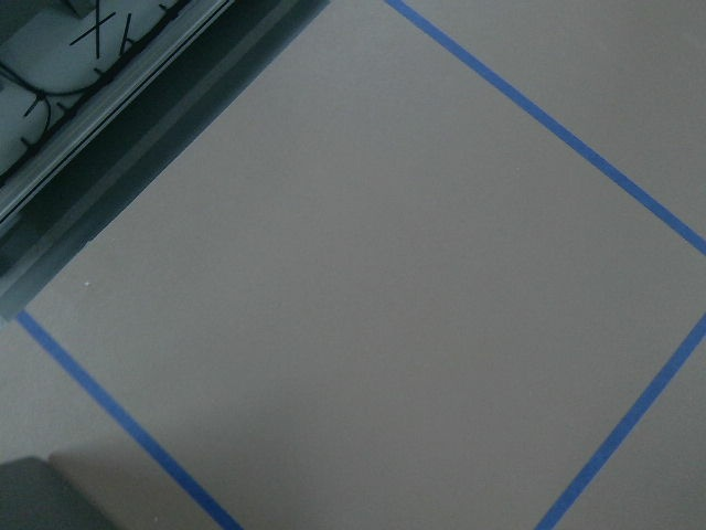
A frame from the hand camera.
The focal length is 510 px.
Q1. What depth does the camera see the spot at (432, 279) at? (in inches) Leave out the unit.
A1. 16.2

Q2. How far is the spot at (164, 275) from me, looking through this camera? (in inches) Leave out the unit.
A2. 16.3

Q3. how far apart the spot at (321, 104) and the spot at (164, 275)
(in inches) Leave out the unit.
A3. 7.6

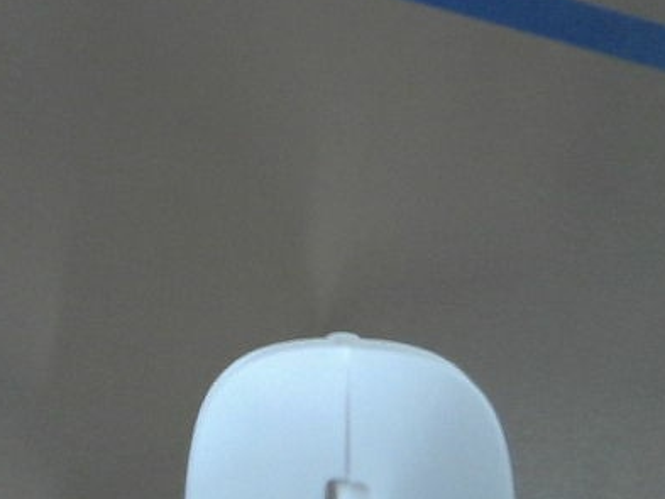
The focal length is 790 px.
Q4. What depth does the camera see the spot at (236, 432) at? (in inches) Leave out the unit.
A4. 5.4

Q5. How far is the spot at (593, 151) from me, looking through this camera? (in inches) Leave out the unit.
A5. 7.7

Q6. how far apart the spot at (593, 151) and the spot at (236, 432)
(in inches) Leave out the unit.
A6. 4.4

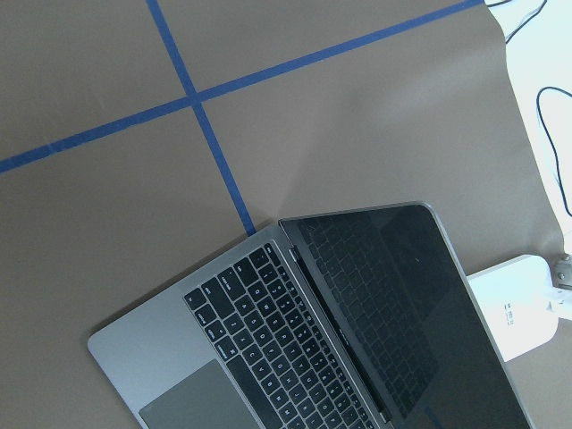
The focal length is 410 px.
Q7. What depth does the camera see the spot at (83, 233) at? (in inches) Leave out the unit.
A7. 15.0

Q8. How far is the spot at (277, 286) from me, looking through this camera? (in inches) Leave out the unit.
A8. 17.1

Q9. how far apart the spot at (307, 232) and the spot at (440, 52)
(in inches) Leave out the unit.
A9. 11.5

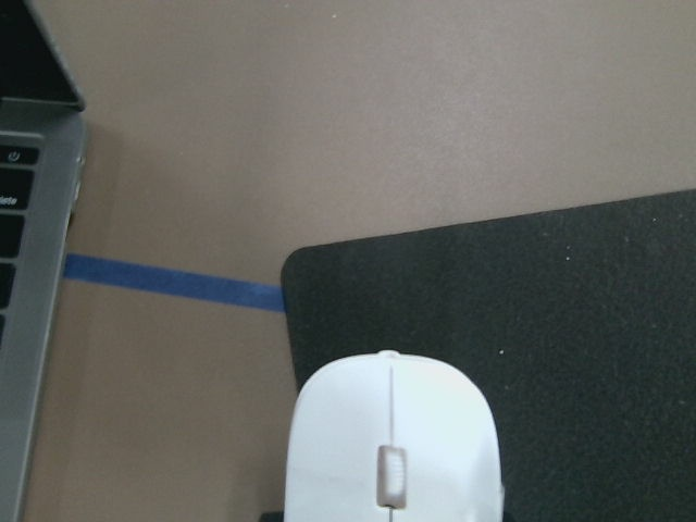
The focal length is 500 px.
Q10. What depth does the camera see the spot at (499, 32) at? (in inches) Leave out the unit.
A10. 9.5

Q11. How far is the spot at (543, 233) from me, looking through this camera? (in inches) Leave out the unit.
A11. 8.6

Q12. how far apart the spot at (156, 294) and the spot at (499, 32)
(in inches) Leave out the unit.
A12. 7.7

